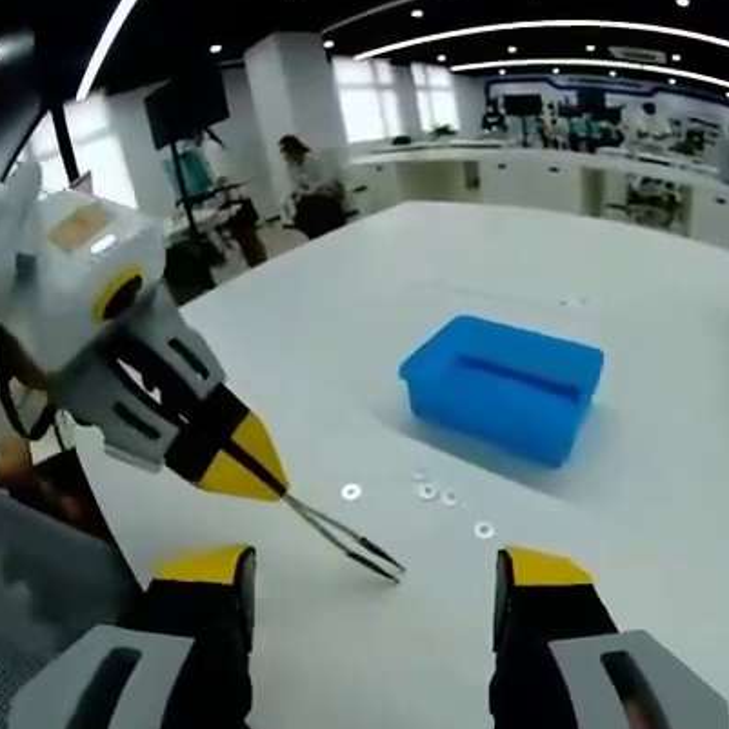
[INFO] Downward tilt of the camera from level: 34°
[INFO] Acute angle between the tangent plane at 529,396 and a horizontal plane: 1°
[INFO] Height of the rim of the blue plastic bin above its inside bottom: 47 millimetres
